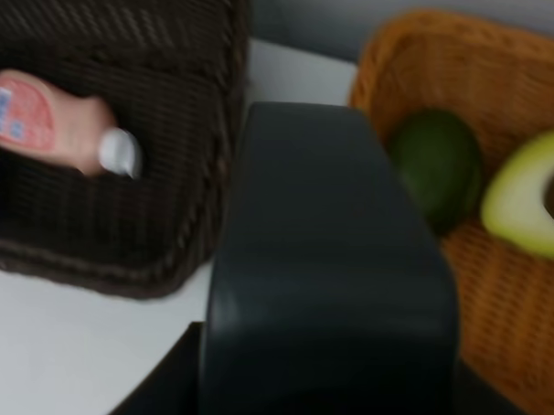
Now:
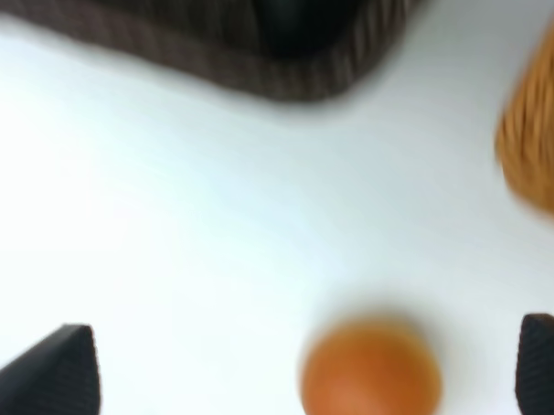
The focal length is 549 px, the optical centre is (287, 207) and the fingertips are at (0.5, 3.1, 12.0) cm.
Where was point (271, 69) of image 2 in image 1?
[132, 275]
